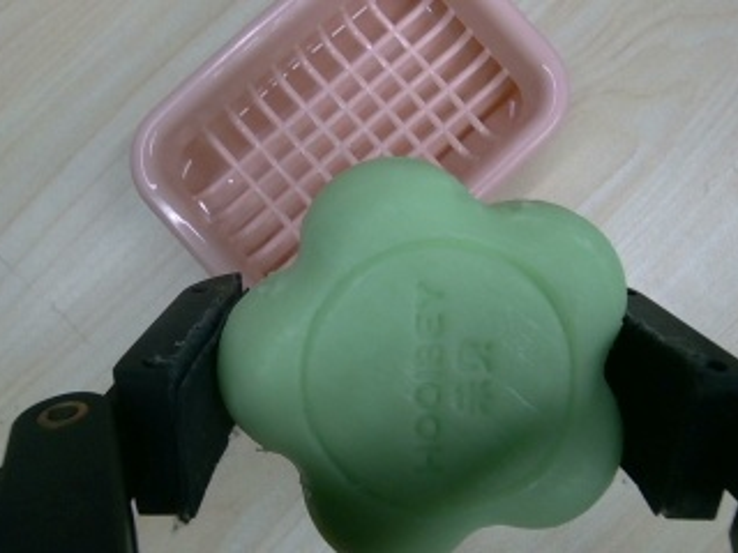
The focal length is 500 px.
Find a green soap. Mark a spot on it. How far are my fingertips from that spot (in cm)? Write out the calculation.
Where the fingertips would meet: pixel (407, 305), depth ≈ 11.2 cm
Green soap: pixel (413, 351), depth ≈ 7.0 cm
Ahead = object depth - fingertip depth = 7.0 - 11.2 = -4.2 cm
Right of the fingertips ≈ -0.3 cm
Down from the fingertips ≈ 0.4 cm
Straight-line distance = √(ahead² + right² + down²) = √((-4.2)² + (-0.3)² + 0.4²) = 4.2 cm
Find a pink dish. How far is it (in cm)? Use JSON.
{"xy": [354, 81], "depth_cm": 16.9}
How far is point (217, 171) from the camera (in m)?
0.164
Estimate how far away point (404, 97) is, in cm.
16.9
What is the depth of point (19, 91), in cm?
17.7
